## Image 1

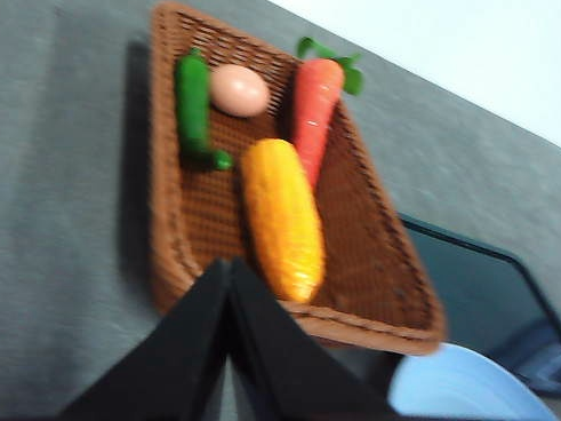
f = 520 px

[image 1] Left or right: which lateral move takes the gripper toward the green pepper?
left

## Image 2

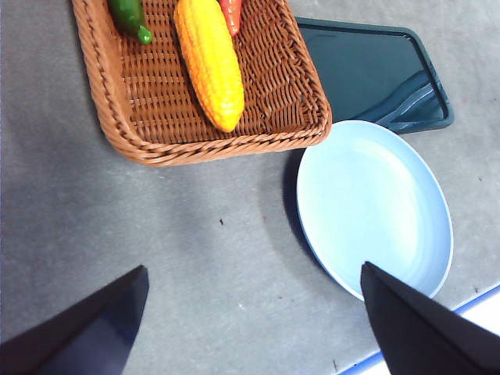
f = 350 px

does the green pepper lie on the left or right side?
left

